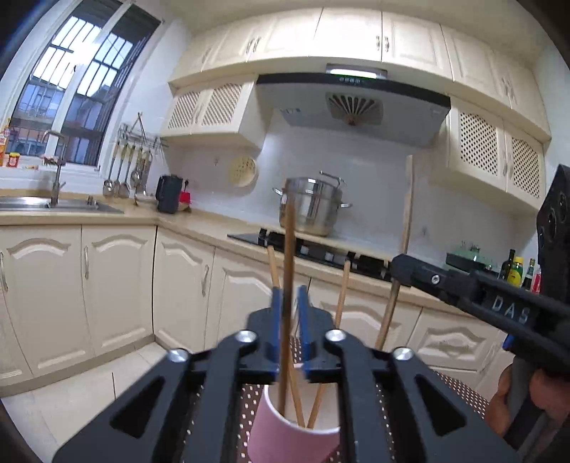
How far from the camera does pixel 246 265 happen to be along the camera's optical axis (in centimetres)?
81.1

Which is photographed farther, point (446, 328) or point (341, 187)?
point (341, 187)

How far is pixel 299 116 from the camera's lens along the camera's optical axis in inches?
47.03

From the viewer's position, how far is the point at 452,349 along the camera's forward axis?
22.01 inches

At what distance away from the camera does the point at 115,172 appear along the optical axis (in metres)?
1.096

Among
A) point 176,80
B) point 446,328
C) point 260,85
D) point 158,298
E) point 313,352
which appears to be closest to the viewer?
point 313,352

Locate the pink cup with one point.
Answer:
(285, 438)

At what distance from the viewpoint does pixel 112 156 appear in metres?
1.035

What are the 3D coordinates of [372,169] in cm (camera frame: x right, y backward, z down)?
(50.4, -118.4, -40.5)

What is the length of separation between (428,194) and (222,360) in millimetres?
1355

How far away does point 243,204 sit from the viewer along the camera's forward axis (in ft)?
4.829

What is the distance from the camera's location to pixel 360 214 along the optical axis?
1222 millimetres

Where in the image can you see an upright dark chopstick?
[289, 249]

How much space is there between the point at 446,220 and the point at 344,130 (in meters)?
0.829

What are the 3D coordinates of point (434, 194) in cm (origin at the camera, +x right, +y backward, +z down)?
(86.6, -106.1, -25.5)

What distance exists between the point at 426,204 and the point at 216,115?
137.3 centimetres

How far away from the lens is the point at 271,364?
0.067 meters

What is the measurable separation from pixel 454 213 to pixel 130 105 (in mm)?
2212

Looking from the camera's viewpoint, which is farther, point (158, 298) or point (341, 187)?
point (341, 187)
